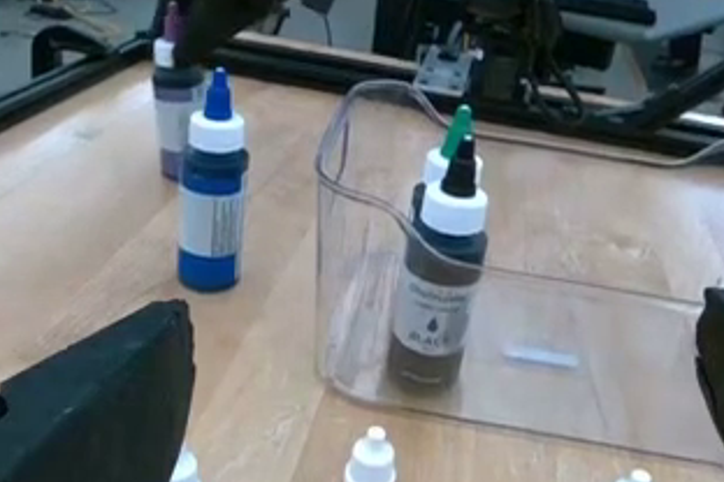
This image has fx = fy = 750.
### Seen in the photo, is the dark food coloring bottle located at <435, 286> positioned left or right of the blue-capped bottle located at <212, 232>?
right

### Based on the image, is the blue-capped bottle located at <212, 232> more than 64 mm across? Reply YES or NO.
NO

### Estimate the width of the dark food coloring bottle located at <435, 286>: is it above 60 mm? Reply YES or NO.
NO

